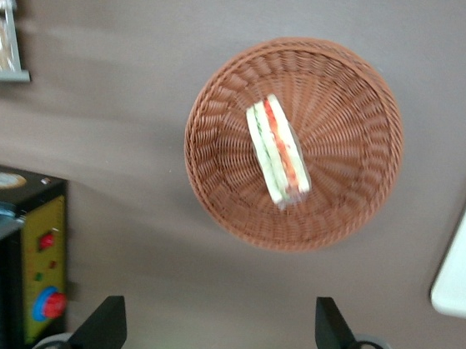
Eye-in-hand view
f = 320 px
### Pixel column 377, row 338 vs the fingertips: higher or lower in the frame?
lower

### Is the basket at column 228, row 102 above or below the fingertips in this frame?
above

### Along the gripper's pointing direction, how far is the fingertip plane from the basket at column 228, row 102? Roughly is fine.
32 cm

